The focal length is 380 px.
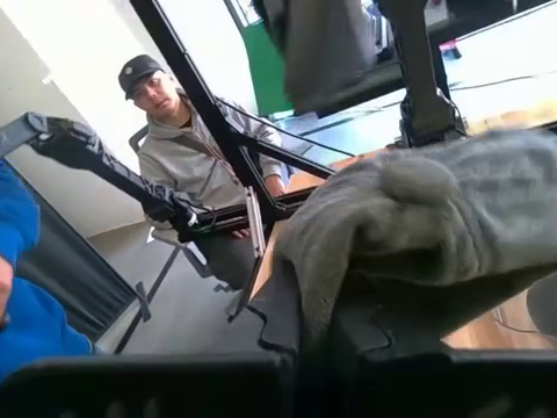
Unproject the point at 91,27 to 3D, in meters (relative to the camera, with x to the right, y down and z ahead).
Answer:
(-1.216, -1.176, 2.362)

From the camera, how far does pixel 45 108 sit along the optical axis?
8.255ft

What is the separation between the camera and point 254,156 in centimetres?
79.7

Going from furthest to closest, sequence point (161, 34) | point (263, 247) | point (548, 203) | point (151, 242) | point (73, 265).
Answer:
point (151, 242)
point (73, 265)
point (263, 247)
point (161, 34)
point (548, 203)

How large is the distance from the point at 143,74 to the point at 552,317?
3.949ft

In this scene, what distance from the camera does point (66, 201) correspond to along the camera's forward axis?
3.30 meters

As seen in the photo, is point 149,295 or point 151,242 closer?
point 149,295

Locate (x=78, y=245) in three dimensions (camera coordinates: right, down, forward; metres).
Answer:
(-1.196, 0.218, 2.182)

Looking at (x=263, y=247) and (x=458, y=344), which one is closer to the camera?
(x=458, y=344)

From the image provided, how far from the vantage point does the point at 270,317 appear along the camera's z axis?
6.9 centimetres

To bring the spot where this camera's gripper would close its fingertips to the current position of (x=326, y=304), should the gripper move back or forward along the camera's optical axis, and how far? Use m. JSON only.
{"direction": "back", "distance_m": 0.031}

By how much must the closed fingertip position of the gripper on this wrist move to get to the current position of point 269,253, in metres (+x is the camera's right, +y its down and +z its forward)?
(-0.027, 0.077, 0.689)

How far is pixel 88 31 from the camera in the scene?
2.37m

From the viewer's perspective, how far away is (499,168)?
0.334ft

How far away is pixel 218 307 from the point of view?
6.784 ft

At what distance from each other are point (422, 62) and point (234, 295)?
5.667 feet

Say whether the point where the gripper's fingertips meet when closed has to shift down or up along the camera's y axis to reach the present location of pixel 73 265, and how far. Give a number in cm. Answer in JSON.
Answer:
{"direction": "down", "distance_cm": 31.5}

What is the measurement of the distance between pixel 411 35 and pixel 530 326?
0.41m

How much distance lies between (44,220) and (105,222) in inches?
58.76

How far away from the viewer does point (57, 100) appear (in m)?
2.51

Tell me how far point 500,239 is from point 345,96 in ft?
3.86

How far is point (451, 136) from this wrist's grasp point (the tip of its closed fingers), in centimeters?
65.0

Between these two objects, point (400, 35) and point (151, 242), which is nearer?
point (400, 35)

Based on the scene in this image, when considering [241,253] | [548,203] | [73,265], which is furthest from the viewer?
[73,265]

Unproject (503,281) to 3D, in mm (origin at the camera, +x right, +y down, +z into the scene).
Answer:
(64, 21, 109)

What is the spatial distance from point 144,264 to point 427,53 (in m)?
2.75

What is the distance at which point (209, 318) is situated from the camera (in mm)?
2026
